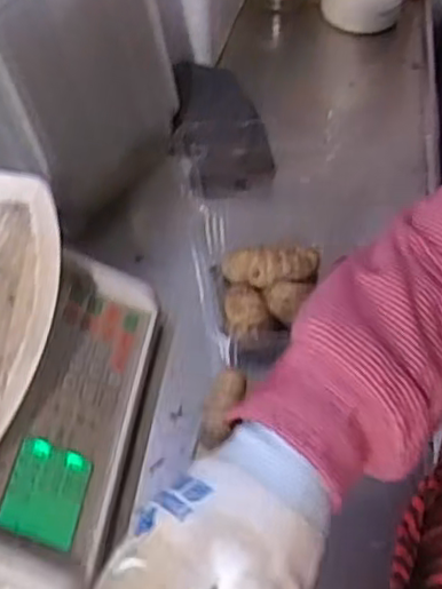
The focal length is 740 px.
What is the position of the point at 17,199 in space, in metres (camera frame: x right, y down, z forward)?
(-0.155, -0.072, 0.557)

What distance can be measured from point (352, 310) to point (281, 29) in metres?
0.68

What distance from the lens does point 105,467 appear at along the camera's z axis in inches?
20.87

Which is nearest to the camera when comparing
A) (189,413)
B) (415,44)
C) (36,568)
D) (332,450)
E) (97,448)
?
(332,450)

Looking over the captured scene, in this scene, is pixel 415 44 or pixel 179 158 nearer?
pixel 179 158

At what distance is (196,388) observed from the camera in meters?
0.60

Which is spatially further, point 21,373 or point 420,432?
point 21,373

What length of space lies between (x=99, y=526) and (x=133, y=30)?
0.40 metres

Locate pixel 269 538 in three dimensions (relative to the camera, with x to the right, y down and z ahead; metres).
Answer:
(0.019, 0.097, 0.316)

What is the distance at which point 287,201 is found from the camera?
2.288ft

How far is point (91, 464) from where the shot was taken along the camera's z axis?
0.52m

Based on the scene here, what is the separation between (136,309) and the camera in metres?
0.59

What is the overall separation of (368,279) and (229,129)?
393mm

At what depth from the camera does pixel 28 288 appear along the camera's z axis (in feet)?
1.66

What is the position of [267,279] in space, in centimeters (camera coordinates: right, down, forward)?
(3.9, -1.3, 62.4)

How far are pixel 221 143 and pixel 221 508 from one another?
47.3cm

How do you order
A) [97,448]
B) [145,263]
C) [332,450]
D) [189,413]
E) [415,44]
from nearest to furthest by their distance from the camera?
[332,450] → [97,448] → [189,413] → [145,263] → [415,44]

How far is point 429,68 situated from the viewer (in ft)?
2.81

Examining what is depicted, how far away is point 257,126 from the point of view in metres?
0.73

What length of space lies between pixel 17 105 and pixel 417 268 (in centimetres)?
33.4

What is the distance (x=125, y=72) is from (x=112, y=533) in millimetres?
378

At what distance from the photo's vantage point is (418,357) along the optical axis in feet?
1.17

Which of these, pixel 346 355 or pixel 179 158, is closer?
pixel 346 355
